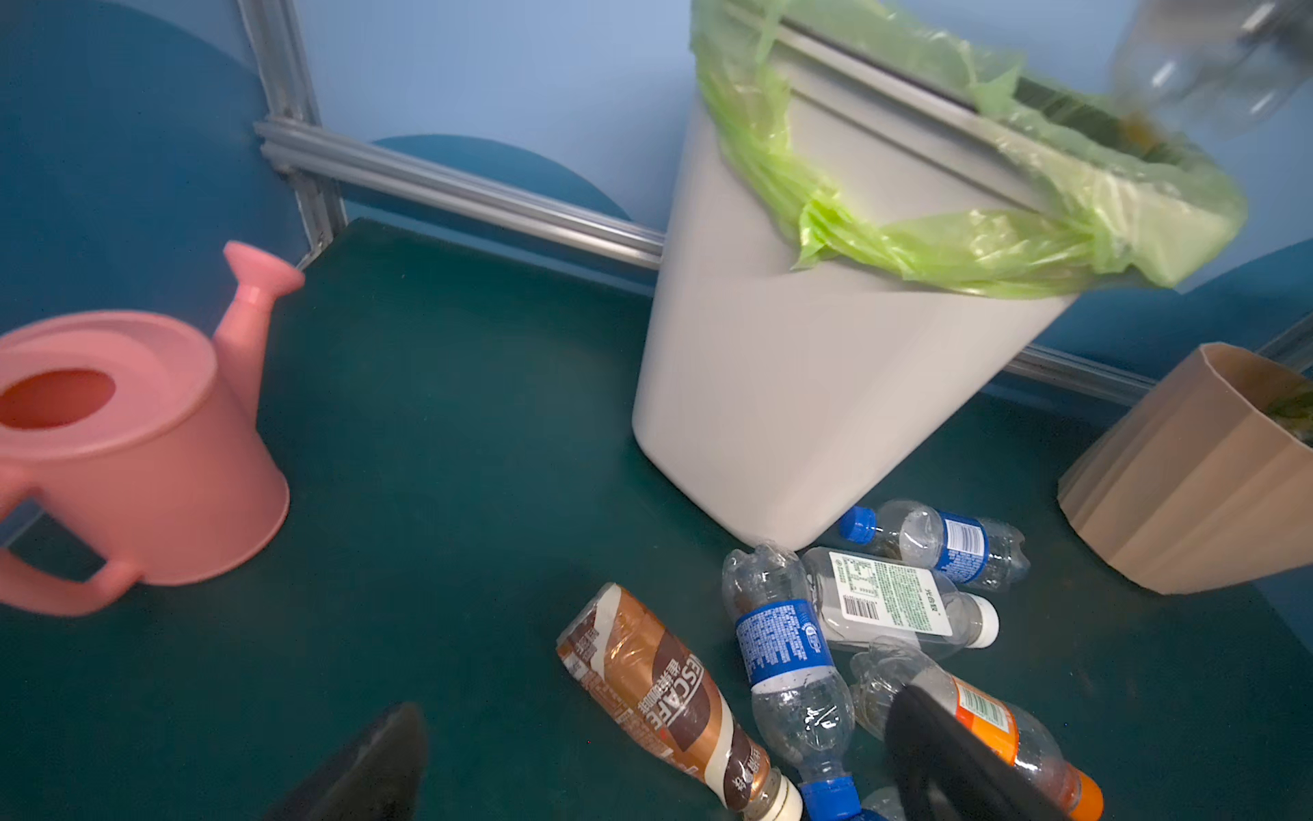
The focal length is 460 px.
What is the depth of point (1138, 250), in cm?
16.0
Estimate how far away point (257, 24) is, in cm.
40.1
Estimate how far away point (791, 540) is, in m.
0.367
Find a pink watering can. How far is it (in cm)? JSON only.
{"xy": [130, 440], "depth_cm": 20.7}
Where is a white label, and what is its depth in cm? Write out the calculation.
Pixel: (886, 594)
Opposite edges: (885, 626), (896, 564)
Size in pixels = √((896 − 885)² + (626 − 564)²) = 63 px
Physical size ≈ 5.1 cm
Distance = focal length × physical size ÷ size in pixels = 460 × 5.1 ÷ 63 = 37.2 cm
